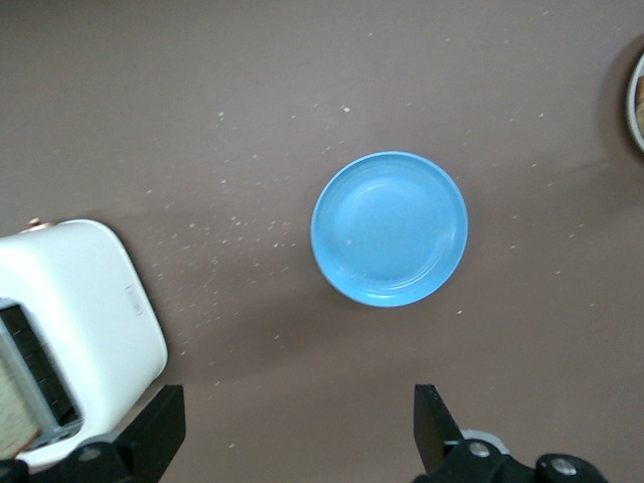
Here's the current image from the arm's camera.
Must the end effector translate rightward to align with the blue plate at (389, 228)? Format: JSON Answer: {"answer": true}
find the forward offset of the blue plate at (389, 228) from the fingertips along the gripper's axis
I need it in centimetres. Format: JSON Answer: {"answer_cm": 35.0}
